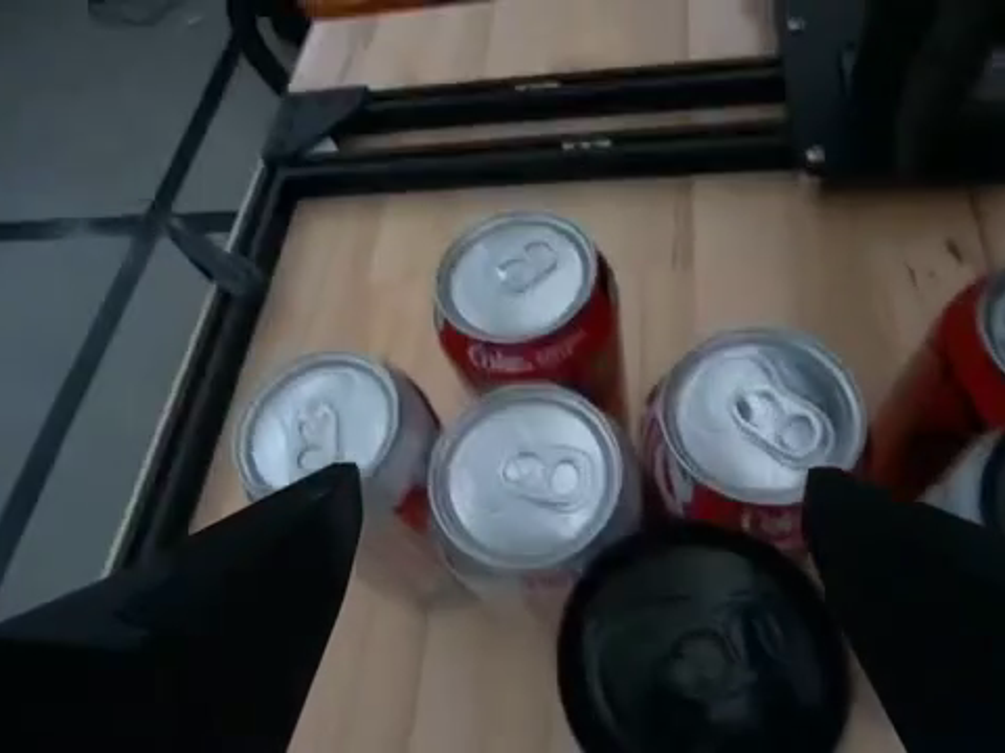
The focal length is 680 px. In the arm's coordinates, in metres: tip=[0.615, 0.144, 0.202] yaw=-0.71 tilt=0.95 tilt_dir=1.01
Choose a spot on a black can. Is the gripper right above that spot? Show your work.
Black can: at (702, 643)
Where the gripper would land: (613, 568)
Error right in the picture ≈ 0.016 m
Error up in the picture ≈ -0.015 m
Picture right, in the arm's axes = (cos(yaw), sin(yaw)) = (cos(-0.71), sin(-0.71)) = (0.758, -0.652)
Picture up, in the arm's axes = (-sin(yaw), cos(yaw)) = (0.652, 0.758)
Move = error right * picture right + error up * picture up = 0.016 * (0.758, -0.652) + (-0.015) * (0.652, 0.758) = (0.002, -0.022) m
New position = tip + move = (0.615, 0.144) + (0.002, -0.022) = (0.617, 0.122) m
Length of the move = sqrt(0.002^2 + (-0.022)^2) = 0.022 m
Lined up (within 0.02 m)? 0.022 >= 0.02, so no
